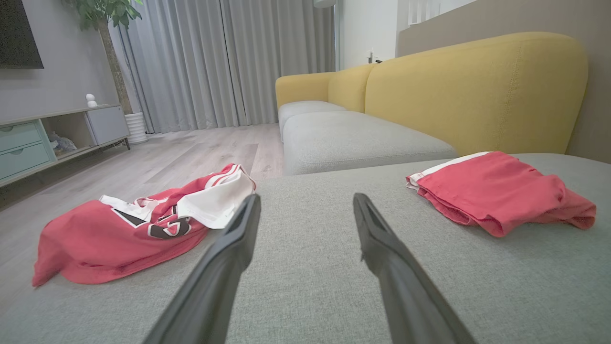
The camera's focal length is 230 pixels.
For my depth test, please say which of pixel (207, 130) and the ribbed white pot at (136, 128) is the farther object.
pixel (207, 130)
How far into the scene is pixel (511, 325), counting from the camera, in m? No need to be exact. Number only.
0.2
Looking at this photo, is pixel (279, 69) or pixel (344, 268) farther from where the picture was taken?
pixel (279, 69)
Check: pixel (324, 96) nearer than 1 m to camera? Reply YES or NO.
NO.
